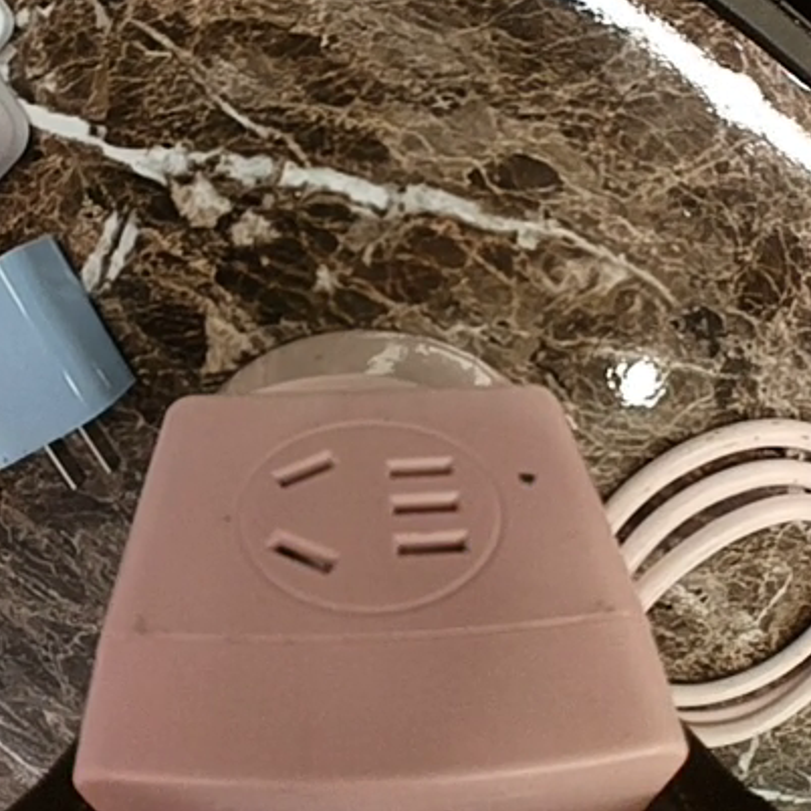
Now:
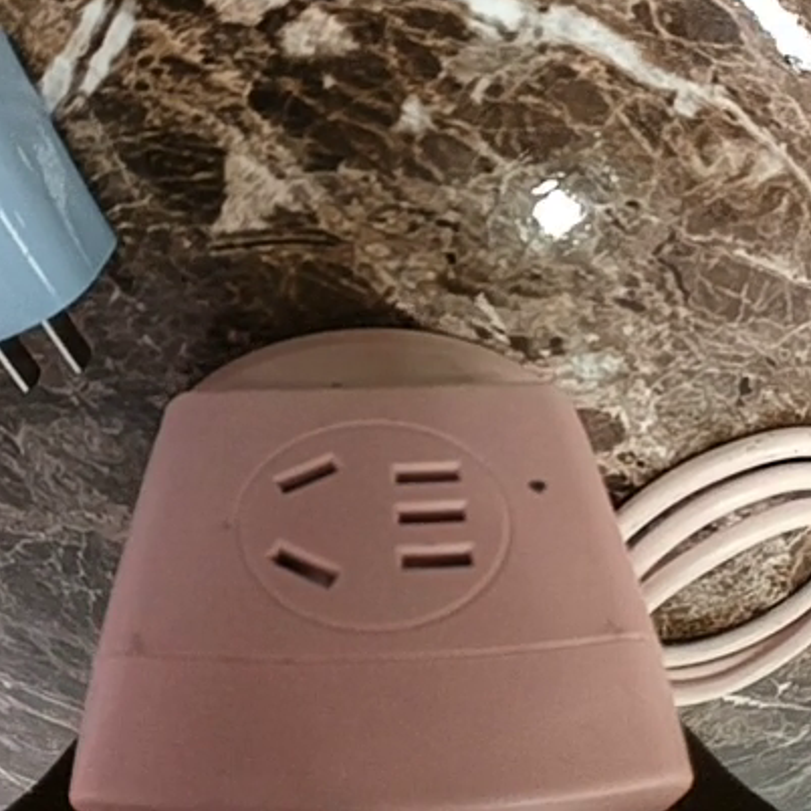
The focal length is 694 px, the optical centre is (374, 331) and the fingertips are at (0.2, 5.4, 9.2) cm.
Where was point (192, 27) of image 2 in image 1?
[174, 231]
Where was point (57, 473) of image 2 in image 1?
[104, 569]
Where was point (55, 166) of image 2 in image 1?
[87, 323]
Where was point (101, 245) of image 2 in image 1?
[123, 379]
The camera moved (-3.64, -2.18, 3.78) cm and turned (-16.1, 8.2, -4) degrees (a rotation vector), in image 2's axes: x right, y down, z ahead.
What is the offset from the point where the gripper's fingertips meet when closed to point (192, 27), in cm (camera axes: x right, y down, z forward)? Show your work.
Match in image 1: (174, 231)
Lens distortion: large, but it mostly cancels out here
With the camera's turn undone = (174, 231) rotated by (16.1, -8.2, 4) degrees = (52, -15)
Parallax in x = 52 - 192 = -140 px
Pixels from centre = 52 - 374 = -322 px
Depth = (focal length * move right - pixels from centre * move ahead) / parallax = (694 * (-3.64) - (-322) * 3.78) / (-140) = (-2526.16 - (-1217.16)) / (-140) = -1309 / (-140) = 9.3 cm
Right of the camera: about -2.7 cm
Down from the camera: about -4.5 cm
Offset = (right, down, depth) - fingertips = (-2.7, -4.5, 9.3) - (0.2, 5.4, 9.2) = (-2.9, -9.9, 0.1) cm
Is that point where the fingertips would close? no
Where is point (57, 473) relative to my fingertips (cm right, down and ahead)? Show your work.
Match in image 1: (104, 569)
Lens distortion: too large to triangulate
Depth by eye: about 14.8 cm
Right of the camera: about -7.4 cm
Down from the camera: about 3.3 cm
Offset = (right, down, depth) - fingertips = (-7.4, 3.3, 14.8) - (0.2, 5.4, 9.2) = (-7.6, -2.1, 5.6) cm
Is that point where the fingertips would close? no
